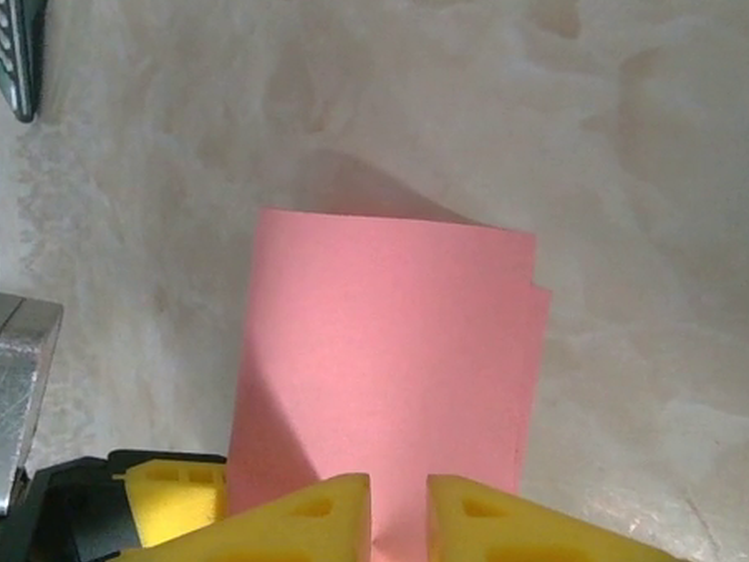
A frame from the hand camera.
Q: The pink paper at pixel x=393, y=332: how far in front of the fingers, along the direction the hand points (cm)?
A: 7.9
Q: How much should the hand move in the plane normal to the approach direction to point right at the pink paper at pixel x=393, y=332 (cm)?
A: left 0.1, down 2.0
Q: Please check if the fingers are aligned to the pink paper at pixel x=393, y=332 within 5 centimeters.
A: Yes
